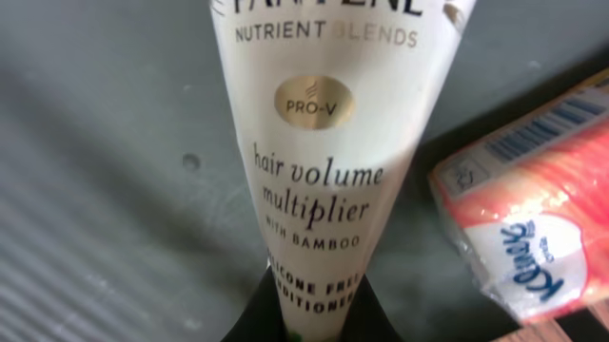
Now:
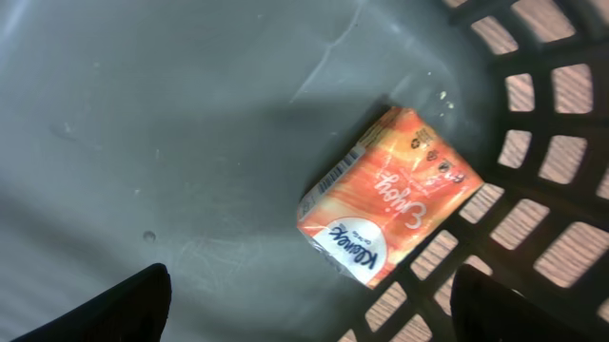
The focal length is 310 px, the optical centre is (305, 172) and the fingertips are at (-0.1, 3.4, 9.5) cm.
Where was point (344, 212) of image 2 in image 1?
[549, 204]
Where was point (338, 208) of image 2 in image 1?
[539, 194]
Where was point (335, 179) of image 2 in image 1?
[539, 142]
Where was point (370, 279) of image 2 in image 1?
[534, 315]
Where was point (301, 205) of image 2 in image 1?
[446, 172]
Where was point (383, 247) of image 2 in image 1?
[581, 274]
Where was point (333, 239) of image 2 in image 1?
[502, 242]
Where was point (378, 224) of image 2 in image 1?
[583, 236]
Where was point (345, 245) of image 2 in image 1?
[519, 256]
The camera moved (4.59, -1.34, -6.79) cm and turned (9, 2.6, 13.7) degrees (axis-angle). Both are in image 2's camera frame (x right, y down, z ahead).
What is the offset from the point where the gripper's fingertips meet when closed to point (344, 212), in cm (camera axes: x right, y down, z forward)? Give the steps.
In image 1: (549, 204)
Lens distortion: small
With the camera's turn undone = (549, 204) rotated by (-9, -2.6, -13.7) degrees = (536, 195)
Shift in x = 536 − 344 = 192 px
Pixels from centre = 536 − 305 = 231 px
Depth = (focal length × move right − pixels from centre × move ahead) ÷ shift = (310 × 4.59 − 231 × (-6.79)) ÷ 192 = (1422.9 − (-1568.49)) ÷ 192 = 2991.39 ÷ 192 = 15.6 cm
Right of the camera = (x − centre x) × depth ÷ focal length = (344 − 305) × 15.6 ÷ 310 = 2.0 cm
Down from the camera = (y − centre y) × depth ÷ focal length = (212 − 172) × 15.6 ÷ 310 = 2.0 cm
From the fingertips = (right, down, depth) − fingertips = (2.0, 2.0, 15.6) − (-0.1, 3.4, 9.5) = (2.1, -1.4, 6.1) cm
Between the fingers? no
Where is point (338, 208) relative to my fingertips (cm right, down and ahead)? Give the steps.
In image 1: (539, 194)
Lens distortion: small
With the camera's turn undone = (539, 194) rotated by (-9, -2.6, -13.7) degrees = (524, 188)
Shift in x = 524 − 338 = 186 px
Pixels from centre = 524 − 305 = 219 px
Depth = (focal length × move right − pixels from centre × move ahead) ÷ shift = (310 × 4.59 − 219 × (-6.79)) ÷ 186 = (1422.9 − (-1487.01)) ÷ 186 = 2909.91 ÷ 186 = 15.6 cm
Right of the camera = (x − centre x) × depth ÷ focal length = (338 − 305) × 15.6 ÷ 310 = 1.7 cm
Down from the camera = (y − centre y) × depth ÷ focal length = (208 − 172) × 15.6 ÷ 310 = 1.8 cm
From the fingertips = (right, down, depth) − fingertips = (1.7, 1.8, 15.6) − (-0.1, 3.4, 9.5) = (1.8, -1.6, 6.1) cm
Between the fingers? no
